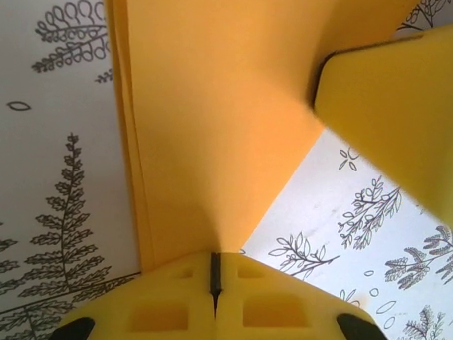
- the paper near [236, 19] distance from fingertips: 2.3 in.
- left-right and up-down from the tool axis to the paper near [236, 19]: 0.2 in right, then 2.3 in up.
